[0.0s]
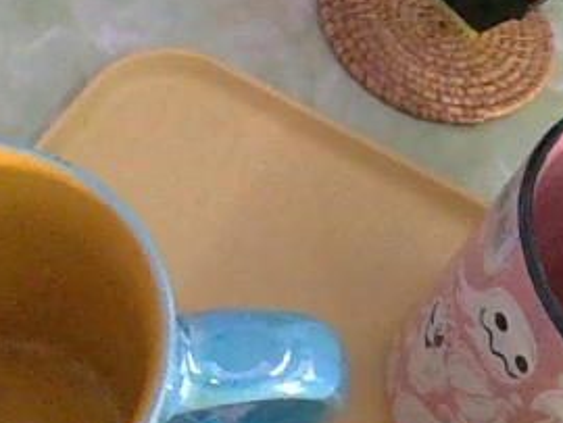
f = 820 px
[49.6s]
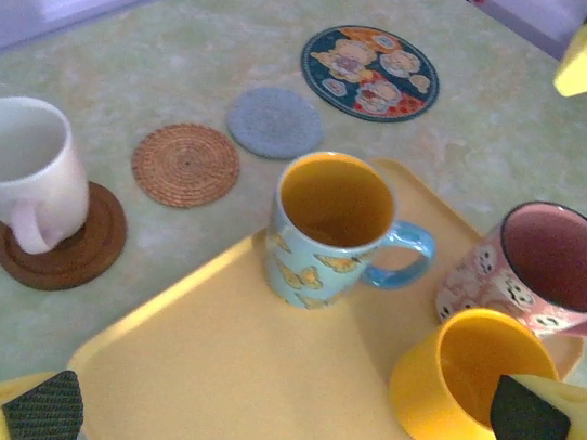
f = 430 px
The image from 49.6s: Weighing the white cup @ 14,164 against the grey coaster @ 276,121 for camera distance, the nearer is the white cup.
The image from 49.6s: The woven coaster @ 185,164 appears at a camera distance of 43 centimetres.
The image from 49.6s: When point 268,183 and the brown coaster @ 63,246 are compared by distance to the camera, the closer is the brown coaster @ 63,246.
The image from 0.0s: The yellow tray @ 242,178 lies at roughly 30 centimetres from the camera.
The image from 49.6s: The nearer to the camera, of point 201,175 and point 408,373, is point 408,373.
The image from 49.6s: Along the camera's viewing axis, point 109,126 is 45 centimetres out.
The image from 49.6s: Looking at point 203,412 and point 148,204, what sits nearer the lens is point 203,412.
